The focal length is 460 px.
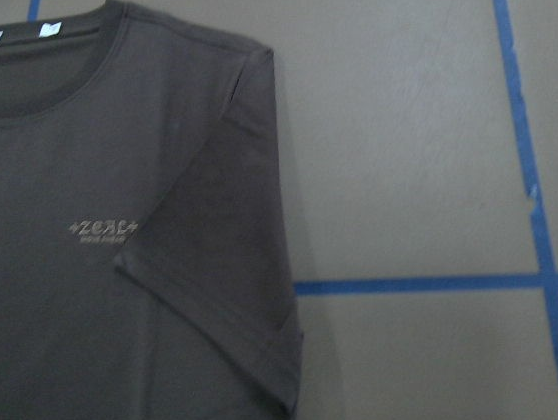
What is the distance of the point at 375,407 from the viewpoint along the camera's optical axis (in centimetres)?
28.7

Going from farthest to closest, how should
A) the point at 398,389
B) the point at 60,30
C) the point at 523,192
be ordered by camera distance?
the point at 60,30 > the point at 523,192 > the point at 398,389

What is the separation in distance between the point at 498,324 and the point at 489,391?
0.04m

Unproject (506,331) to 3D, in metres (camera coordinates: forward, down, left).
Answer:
(0.287, 0.076, -0.142)

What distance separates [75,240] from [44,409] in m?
0.12

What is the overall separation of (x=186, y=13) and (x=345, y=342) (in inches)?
11.81

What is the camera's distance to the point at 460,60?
0.34 metres

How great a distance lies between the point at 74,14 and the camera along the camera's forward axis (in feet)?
1.37

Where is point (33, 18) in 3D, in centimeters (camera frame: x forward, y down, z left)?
(42.5, -17.5, 22.5)

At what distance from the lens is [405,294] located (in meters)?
0.30

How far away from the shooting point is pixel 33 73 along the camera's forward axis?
0.41m

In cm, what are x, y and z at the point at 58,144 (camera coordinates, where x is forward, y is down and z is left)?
(38.1, -5.4, 18.1)

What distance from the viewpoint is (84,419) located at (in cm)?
31.3

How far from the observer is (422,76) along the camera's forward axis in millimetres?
346

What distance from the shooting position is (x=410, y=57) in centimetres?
35.2

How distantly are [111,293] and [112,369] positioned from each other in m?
0.05

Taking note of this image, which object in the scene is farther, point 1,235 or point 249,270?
point 1,235

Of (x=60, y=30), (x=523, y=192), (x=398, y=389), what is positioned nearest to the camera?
(x=398, y=389)

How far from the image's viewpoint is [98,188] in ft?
1.19

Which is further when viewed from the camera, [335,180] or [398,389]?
[335,180]

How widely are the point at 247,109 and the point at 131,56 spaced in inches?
4.65

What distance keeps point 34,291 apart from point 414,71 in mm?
330

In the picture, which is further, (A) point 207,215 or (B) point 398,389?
(A) point 207,215
